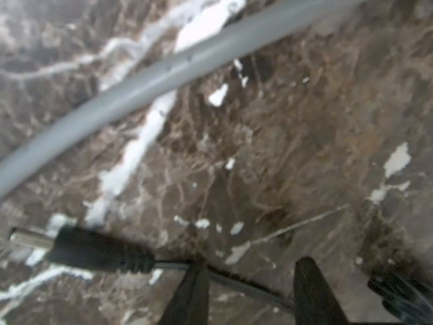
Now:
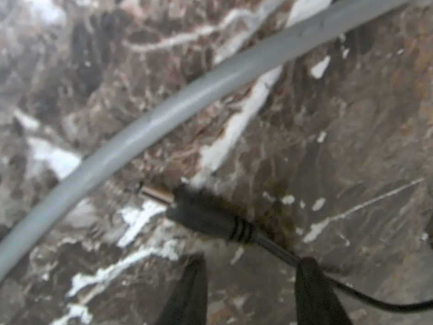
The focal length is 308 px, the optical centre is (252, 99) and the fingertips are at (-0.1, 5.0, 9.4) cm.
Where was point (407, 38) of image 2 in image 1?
[311, 66]
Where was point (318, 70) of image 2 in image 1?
[216, 98]
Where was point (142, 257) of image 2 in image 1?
[53, 275]
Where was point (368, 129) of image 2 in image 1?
[280, 156]
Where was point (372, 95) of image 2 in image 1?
[280, 123]
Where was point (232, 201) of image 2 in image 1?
[141, 225]
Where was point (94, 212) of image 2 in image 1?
out of view
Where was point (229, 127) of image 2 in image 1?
[127, 153]
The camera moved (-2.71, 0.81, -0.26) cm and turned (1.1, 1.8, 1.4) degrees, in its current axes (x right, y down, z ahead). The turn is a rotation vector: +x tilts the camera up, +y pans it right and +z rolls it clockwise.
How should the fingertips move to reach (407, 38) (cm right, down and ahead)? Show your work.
Same point in image 1: (311, 66)
Lens distortion: small
Corrected for the turn = (311, 66) rotated by (-1.1, -1.8, -1.4) degrees = (300, 71)
Disparity in x = 300 - 407 = -107 px
Pixels from centre = 300 - 252 = 48 px
Depth = (focal length · move right - pixels from centre · move ahead) / disparity = (308 · (-2.71) - 48 · (-0.26)) / (-107) = (-834.68 - (-12.48)) / (-107) = -822.2 / (-107) = 7.7 cm
Right of the camera = (x - centre x) · depth / focal length = (407 - 252) · 7.7 / 308 = 3.9 cm
Down from the camera = (y - centre y) · depth / focal length = (38 - 99) · 7.7 / 308 = -1.5 cm
From the fingertips = (right, down, depth) - fingertips = (3.9, -1.5, 7.7) - (-0.1, 5.0, 9.4) = (4.0, -6.5, -1.7) cm
Is that point where the fingertips would close? no
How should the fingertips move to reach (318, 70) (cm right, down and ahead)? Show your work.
Same point in image 1: (216, 98)
Lens distortion: small
Corrected for the turn = (216, 98) rotated by (-1.1, -1.8, -1.4) degrees = (206, 105)
Disparity in x = 206 - 318 = -112 px
Pixels from centre = 206 - 252 = -46 px
Depth = (focal length · move right - pixels from centre · move ahead) / disparity = (308 · (-2.71) - (-46) · (-0.26)) / (-112) = (-834.68 - 11.96) / (-112) = -846.64 / (-112) = 7.6 cm
Right of the camera = (x - centre x) · depth / focal length = (318 - 252) · 7.6 / 308 = 1.6 cm
Down from the camera = (y - centre y) · depth / focal length = (70 - 99) · 7.6 / 308 = -0.7 cm
From the fingertips = (right, down, depth) - fingertips = (1.6, -0.7, 7.6) - (-0.1, 5.0, 9.4) = (1.7, -5.7, -1.8) cm
Is that point where the fingertips would close? no
